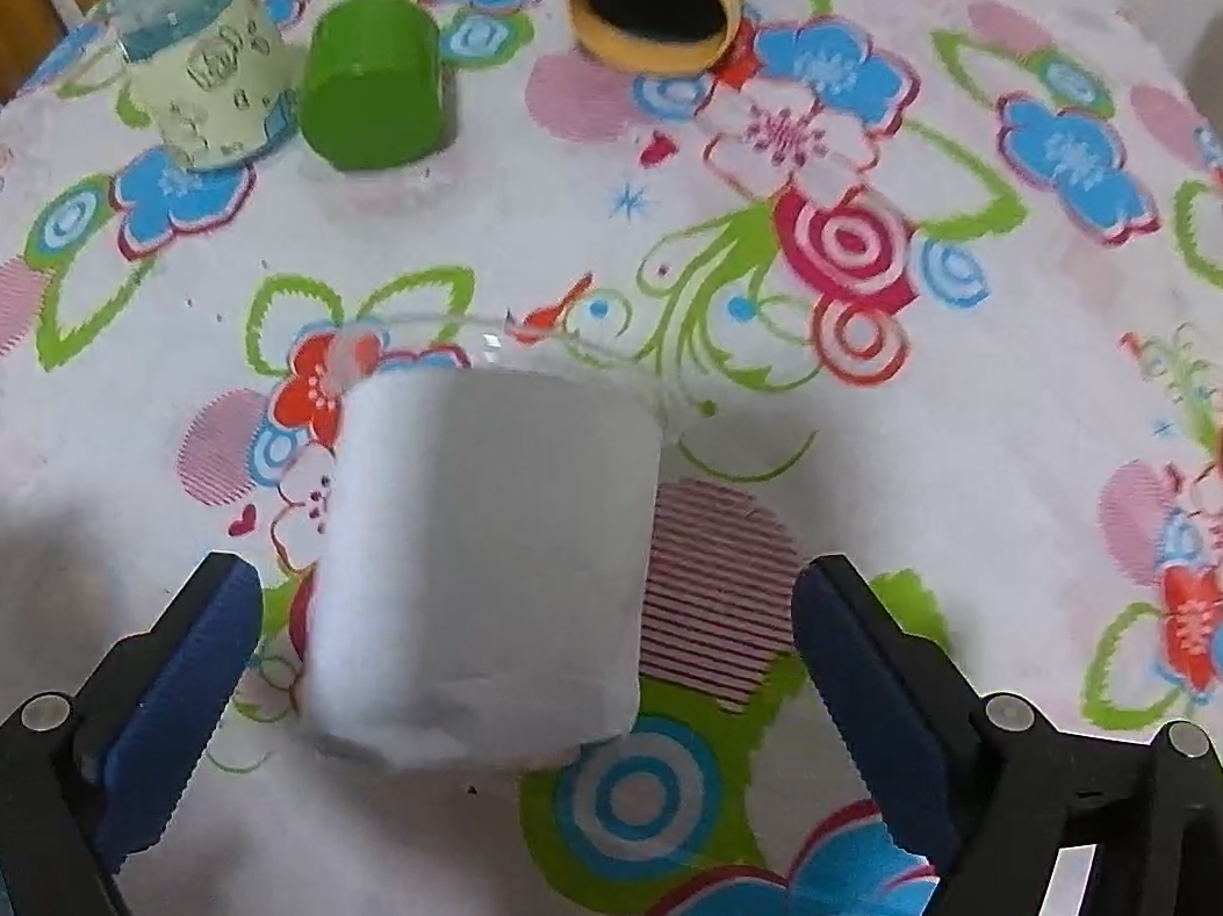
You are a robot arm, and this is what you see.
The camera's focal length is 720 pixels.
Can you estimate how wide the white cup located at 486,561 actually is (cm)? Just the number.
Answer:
5.8
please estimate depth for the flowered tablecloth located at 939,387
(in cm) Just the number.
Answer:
17.8
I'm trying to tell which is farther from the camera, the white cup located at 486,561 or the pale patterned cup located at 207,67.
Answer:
pale patterned cup
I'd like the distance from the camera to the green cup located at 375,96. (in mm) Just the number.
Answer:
223
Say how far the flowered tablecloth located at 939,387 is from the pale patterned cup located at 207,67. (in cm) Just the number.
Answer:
26.2
